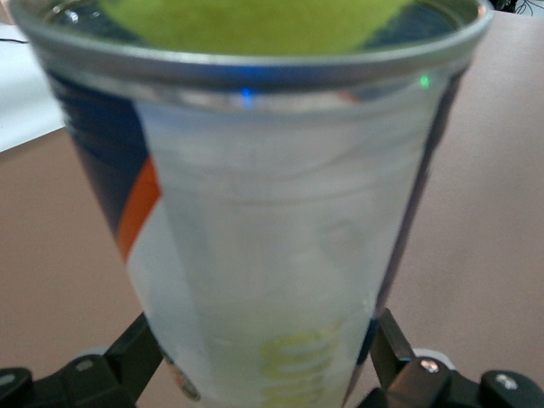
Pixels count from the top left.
Locate the can with one point.

(269, 247)

